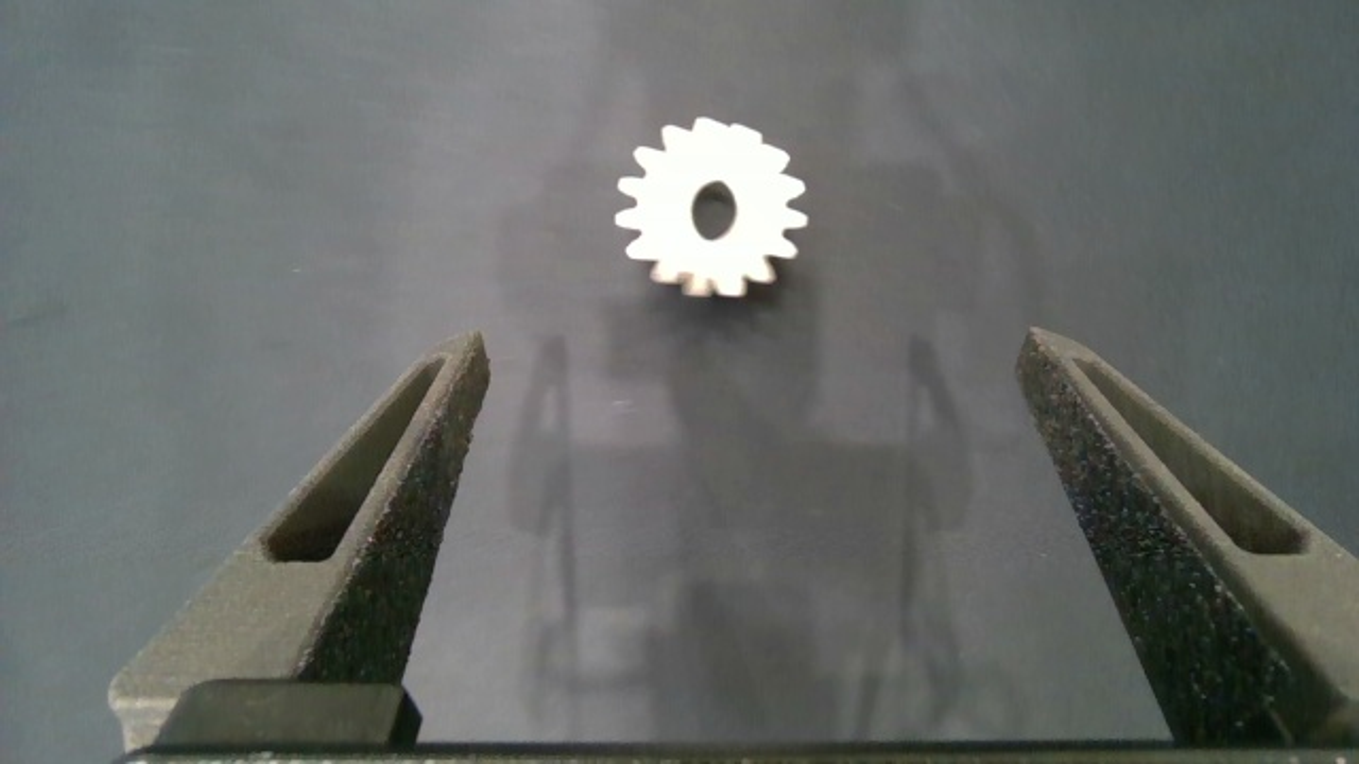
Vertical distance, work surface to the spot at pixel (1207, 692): 12.2 cm
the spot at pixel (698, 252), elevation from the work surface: 2.4 cm
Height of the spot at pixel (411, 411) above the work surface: 9.3 cm
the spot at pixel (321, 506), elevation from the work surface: 11.1 cm
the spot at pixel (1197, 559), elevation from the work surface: 12.0 cm
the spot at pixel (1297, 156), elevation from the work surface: 0.0 cm
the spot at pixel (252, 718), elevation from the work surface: 13.8 cm
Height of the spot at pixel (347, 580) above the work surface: 12.3 cm
